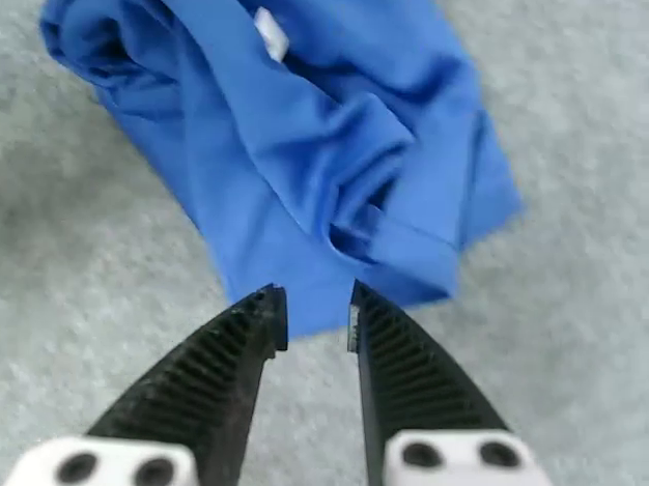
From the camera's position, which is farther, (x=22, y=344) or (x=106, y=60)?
(x=22, y=344)

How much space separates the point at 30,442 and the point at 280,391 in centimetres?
12.8

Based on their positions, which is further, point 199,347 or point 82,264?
point 82,264

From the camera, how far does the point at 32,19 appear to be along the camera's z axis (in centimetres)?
18.6

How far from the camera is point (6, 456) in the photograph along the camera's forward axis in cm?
23.7

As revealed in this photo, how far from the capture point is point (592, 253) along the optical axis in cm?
23.9

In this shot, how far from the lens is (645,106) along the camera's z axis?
8.66 inches

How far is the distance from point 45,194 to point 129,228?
0.123 ft

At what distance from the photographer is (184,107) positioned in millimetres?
175

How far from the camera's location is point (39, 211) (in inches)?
8.13

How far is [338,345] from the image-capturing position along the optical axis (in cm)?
24.1

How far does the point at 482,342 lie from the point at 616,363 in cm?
7.8

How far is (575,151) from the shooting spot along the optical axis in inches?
8.78

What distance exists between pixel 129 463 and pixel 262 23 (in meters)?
0.147

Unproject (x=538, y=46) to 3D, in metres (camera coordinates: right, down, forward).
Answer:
(0.094, -0.086, 0.207)

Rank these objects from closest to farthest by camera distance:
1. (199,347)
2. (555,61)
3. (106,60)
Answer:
1. (199,347)
2. (106,60)
3. (555,61)

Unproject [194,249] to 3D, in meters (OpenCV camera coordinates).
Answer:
(-0.060, 0.003, 0.218)

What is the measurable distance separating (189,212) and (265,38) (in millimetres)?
77

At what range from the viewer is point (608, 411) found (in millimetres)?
272

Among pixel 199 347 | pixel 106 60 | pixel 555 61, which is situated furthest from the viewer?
pixel 555 61

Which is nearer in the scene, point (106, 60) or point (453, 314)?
point (106, 60)

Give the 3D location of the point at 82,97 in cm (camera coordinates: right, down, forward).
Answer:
(-10.1, -6.1, 19.6)

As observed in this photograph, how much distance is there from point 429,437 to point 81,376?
20.6 cm
